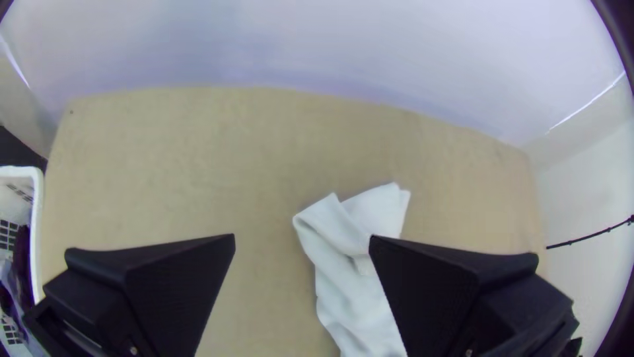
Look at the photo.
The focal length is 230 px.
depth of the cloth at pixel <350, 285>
0.206 m
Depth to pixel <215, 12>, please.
0.264 m
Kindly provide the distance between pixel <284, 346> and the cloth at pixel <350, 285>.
0.100 m
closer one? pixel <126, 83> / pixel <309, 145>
pixel <309, 145>
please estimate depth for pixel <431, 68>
0.379 m
